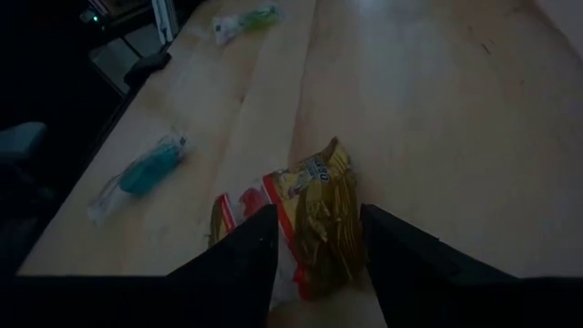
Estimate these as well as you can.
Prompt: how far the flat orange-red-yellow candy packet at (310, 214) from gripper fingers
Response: Close to 9 millimeters.

